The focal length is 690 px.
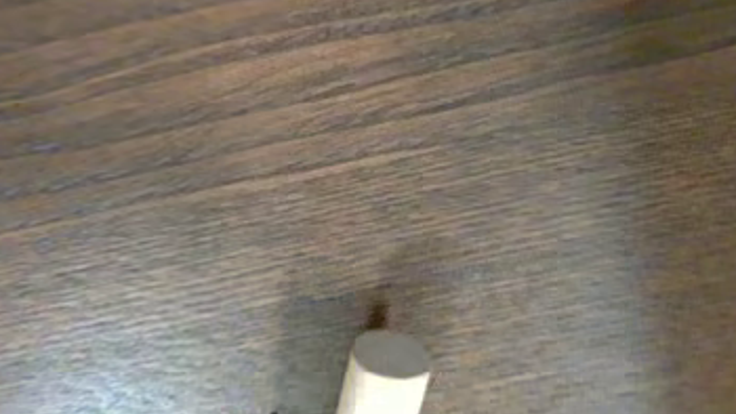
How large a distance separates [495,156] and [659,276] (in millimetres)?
41

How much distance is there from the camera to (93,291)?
0.441 ft

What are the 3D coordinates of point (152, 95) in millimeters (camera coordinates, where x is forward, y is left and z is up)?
(121, 39, 20)

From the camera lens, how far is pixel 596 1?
0.116 metres

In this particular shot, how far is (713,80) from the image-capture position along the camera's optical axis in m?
0.120

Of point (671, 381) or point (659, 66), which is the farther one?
point (671, 381)

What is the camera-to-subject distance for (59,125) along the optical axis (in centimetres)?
12.3

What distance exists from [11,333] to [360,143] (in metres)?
0.082

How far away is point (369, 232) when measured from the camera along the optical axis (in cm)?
13.0

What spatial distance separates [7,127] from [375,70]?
6.8cm

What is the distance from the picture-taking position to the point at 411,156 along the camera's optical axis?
0.125 m

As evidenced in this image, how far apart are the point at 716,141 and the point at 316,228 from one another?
7.5cm

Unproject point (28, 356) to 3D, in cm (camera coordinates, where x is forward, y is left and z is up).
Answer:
(14.0, 7.1, -3.1)

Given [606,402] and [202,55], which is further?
[606,402]

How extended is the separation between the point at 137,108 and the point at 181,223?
23 millimetres

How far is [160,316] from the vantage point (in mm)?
136

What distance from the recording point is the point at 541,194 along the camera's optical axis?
0.418 feet

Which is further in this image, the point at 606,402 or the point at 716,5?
the point at 606,402

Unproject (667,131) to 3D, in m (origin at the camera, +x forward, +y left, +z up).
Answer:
(0.123, -0.054, 0.014)

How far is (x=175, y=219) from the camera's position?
5.10 inches
